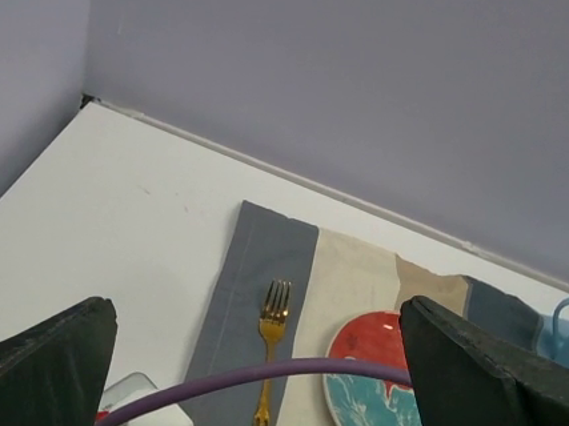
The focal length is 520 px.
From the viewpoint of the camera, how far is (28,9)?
21.21 inches

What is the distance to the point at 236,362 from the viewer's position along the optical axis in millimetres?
497

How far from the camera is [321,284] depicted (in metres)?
0.608

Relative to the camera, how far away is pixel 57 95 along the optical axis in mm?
683

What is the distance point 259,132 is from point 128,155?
7.47 inches

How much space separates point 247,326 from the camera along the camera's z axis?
0.533m

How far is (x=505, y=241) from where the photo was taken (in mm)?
809

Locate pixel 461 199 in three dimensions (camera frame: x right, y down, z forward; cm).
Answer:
(26.2, -2.0, 77.7)

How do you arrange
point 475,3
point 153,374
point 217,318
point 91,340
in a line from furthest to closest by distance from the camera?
1. point 475,3
2. point 217,318
3. point 153,374
4. point 91,340

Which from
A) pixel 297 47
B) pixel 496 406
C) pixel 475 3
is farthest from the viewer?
pixel 297 47

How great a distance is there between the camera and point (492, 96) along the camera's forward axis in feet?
2.222

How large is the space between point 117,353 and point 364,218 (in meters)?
0.412

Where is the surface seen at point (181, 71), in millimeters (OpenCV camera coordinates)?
(-140, -192, 723)

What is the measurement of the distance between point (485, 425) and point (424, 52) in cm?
62.9

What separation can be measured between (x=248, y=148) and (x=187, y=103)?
10.8 centimetres

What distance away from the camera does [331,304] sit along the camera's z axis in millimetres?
591

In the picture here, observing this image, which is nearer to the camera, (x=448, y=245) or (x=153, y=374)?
(x=153, y=374)

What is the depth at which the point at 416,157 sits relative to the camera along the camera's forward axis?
747mm

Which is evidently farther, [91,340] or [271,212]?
[271,212]

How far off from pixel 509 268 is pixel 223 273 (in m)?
0.475

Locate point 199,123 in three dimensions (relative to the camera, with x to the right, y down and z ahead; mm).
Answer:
(-124, -130, 768)

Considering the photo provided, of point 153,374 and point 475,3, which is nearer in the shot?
point 153,374

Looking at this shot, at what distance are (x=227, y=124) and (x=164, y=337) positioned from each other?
1.200 ft
